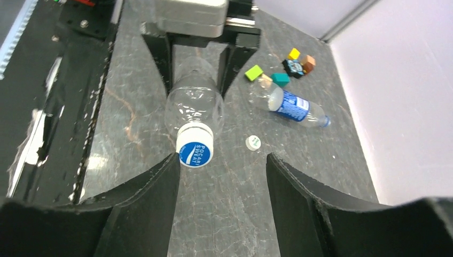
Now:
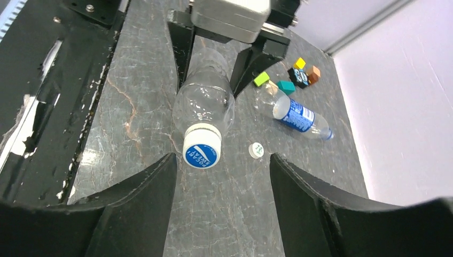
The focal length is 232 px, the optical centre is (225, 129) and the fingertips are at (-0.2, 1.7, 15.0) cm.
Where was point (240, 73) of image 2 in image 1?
[222, 71]
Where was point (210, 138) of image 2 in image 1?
[201, 136]
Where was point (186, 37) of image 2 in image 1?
[163, 46]
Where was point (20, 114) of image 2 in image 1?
[30, 127]
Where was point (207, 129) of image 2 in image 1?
[198, 127]
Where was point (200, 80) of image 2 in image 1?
[185, 84]
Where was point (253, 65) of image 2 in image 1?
[232, 60]
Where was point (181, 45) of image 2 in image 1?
[160, 55]
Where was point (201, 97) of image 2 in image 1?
[187, 99]
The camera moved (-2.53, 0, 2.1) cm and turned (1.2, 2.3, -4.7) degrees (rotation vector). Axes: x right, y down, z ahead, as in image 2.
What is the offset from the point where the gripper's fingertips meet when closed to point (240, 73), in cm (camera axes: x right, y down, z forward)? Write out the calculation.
Same point in image 1: (222, 71)
Lens distortion: small
Corrected for the turn = (222, 71) rotated by (-1.2, -2.3, 4.7) degrees = (217, 76)
Shift in x = 217 - 240 = -23 px
Pixels from centre = 217 - 225 = -8 px
Depth = (focal length · move right - pixels from centre · move ahead) / shift = (232 · (-2.53) - (-8) · 2.1) / (-23) = (-586.96 - (-16.8)) / (-23) = -570.16 / (-23) = 24.8 cm
Right of the camera = (x - centre x) · depth / focal length = (240 - 225) · 24.8 / 232 = 1.6 cm
Down from the camera = (y - centre y) · depth / focal length = (73 - 129) · 24.8 / 232 = -6.0 cm
From the fingertips = (right, down, depth) - fingertips = (1.6, -6.0, 24.8) - (-0.2, 1.7, 15.0) = (1.8, -7.7, 9.8) cm
Is that point where the fingertips would close? no
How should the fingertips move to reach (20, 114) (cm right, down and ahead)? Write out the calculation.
Same point in image 1: (30, 127)
Lens distortion: small
Corrected for the turn = (30, 127) rotated by (-1.2, -2.3, 4.7) degrees = (14, 115)
Shift in x = 14 - 20 = -6 px, too small to triangulate
Estimated depth ≈ 26.3 cm
Right of the camera ≈ -23.6 cm
Down from the camera ≈ -1.7 cm
From the fingertips = (right, down, depth) - fingertips = (-23.6, -1.7, 26.3) - (-0.2, 1.7, 15.0) = (-23.4, -3.4, 11.3) cm
Is that point where the fingertips would close? no
